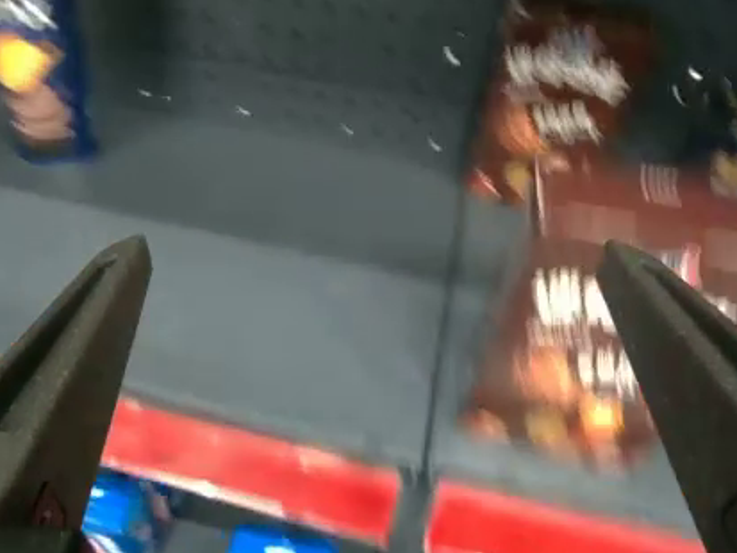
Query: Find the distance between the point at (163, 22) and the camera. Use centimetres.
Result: 47.5 centimetres
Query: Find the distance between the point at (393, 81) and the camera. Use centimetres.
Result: 46.9 centimetres
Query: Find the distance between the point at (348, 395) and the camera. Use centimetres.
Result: 32.1 centimetres
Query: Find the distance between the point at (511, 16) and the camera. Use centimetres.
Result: 39.7 centimetres
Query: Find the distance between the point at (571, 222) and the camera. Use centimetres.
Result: 21.5 centimetres
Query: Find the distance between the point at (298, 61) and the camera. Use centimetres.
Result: 47.3 centimetres
